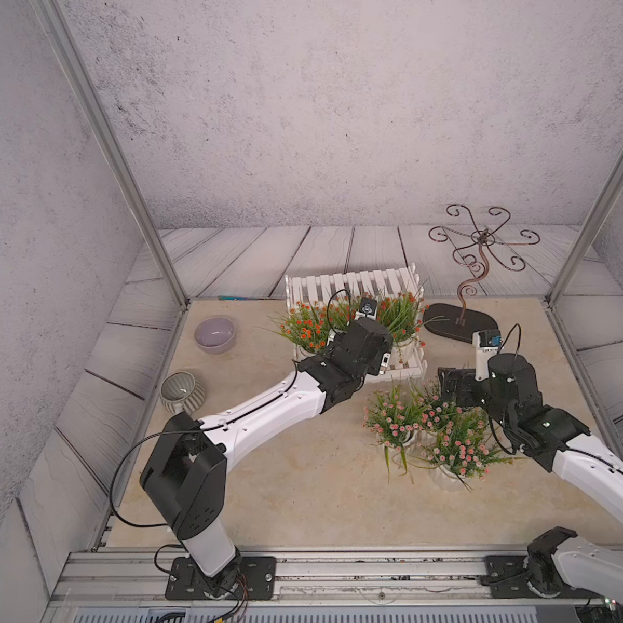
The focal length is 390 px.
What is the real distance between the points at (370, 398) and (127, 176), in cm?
77.9
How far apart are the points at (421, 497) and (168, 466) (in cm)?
57.4
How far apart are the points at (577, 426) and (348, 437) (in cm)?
51.8
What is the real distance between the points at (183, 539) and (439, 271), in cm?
97.1
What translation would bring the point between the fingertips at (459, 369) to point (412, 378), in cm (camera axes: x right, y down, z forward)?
-9.4, 2.2, 2.6
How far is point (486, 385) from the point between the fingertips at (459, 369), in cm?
12.6
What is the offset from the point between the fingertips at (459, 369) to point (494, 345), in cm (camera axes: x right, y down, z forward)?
2.5, -5.6, -12.6
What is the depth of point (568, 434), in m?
0.549
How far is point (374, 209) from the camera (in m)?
1.043
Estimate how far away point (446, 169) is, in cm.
95.6
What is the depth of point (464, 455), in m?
0.749
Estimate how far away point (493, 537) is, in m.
0.797
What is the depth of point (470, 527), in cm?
81.3
